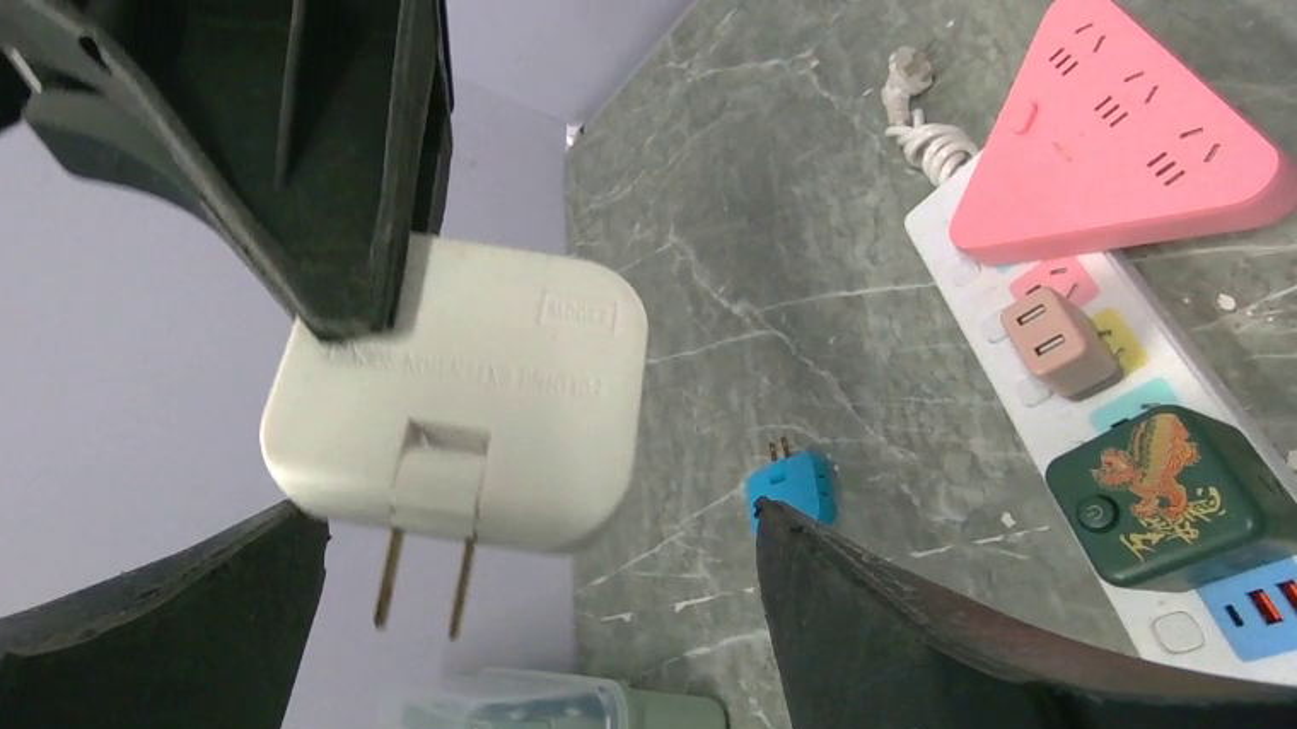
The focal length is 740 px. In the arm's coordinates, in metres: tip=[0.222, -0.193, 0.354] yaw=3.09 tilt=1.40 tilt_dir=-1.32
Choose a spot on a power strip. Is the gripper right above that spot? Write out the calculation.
Power strip: pixel (1168, 618)
Going straight down, the gripper lands at: (541, 500)
Offset right in the image ≈ -0.017 m (measured parallel to the ground, though from here the point appears right of the landing spot)
Offset up in the image ≈ -0.010 m
Image right, in the arm's axes = (cos(yaw), sin(yaw)) = (cos(3.09), sin(3.09)) = (-0.999, 0.052)
Image up, in the arm's axes = (-sin(yaw), cos(yaw)) = (-0.052, -0.999)
Move = offset right × image right + offset up × image up = -0.017 × (-0.999, 0.052) + (-0.010) × (-0.052, -0.999) = (0.018, 0.009) m
Goal = tip + move = (0.222, -0.193) + (0.018, 0.009) = (0.240, -0.184) m
Length of the move = √(0.018² + 0.009²) = 0.02012 m
Lined up (within 0.02 m)? 0.02012 ≥ 0.02, so no
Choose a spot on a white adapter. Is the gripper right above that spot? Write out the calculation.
White adapter: pixel (449, 427)
Going straight down, the gripper lands at: (541, 500)
Offset right in the image ≈ 0.013 m (measured parallel to the ground, though from here the point appears left of the landing spot)
Offset up in the image ≈ 0.008 m
Image right, in the arm's axes = (cos(yaw), sin(yaw)) = (cos(3.09), sin(3.09)) = (-0.999, 0.052)
Image up, in the arm's axes = (-sin(yaw), cos(yaw)) = (-0.052, -0.999)
Move = offset right × image right + offset up × image up = 0.013 × (-0.999, 0.052) + 0.008 × (-0.052, -0.999) = (-0.013, -0.007) m
Goal = tip + move = (0.222, -0.193) + (-0.013, -0.007) = (0.209, -0.200) m
Length of the move = √((-0.013)² + (-0.007)²) = 0.015 m
Lined up (within 0.02 m)? 0.015 < 0.02, so yes
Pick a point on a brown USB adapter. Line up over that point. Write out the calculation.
Brown USB adapter: pixel (1069, 357)
Going straight down, the gripper lands at: (541, 500)
Offset right in the image ≈ -0.012 m (measured parallel to the ground, though from here the point appears right of the landing spot)
Offset up in the image ≈ 0.099 m
Image right, in the arm's axes = (cos(yaw), sin(yaw)) = (cos(3.09), sin(3.09)) = (-0.999, 0.052)
Image up, in the arm's axes = (-sin(yaw), cos(yaw)) = (-0.052, -0.999)
Move = offset right × image right + offset up × image up = -0.012 × (-0.999, 0.052) + 0.099 × (-0.052, -0.999) = (0.007, -0.100) m
Goal = tip + move = (0.222, -0.193) + (0.007, -0.100) = (0.229, -0.293) m
Length of the move = √(0.007² + (-0.100)²) = 0.100 m
Lined up to begin with (within 0.02 m)? 0.100 ≥ 0.02, so no
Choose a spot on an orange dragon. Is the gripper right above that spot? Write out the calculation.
Orange dragon: pixel (1144, 468)
Going straight down, the gripper lands at: (541, 500)
Offset right in the image ≈ 0.010 m
Offset up in the image ≈ 0.042 m
Image right, in the arm's axes = (cos(yaw), sin(yaw)) = (cos(3.09), sin(3.09)) = (-0.999, 0.052)
Image up, in the arm's axes = (-sin(yaw), cos(yaw)) = (-0.052, -0.999)
Move = offset right × image right + offset up × image up = 0.010 × (-0.999, 0.052) + 0.042 × (-0.052, -0.999) = (-0.012, -0.041) m
Goal = tip + move = (0.222, -0.193) + (-0.012, -0.041) = (0.210, -0.234) m
Length of the move = √((-0.012)² + (-0.041)²) = 0.043 m
Lined up (within 0.02 m)? 0.043 ≥ 0.02, so no
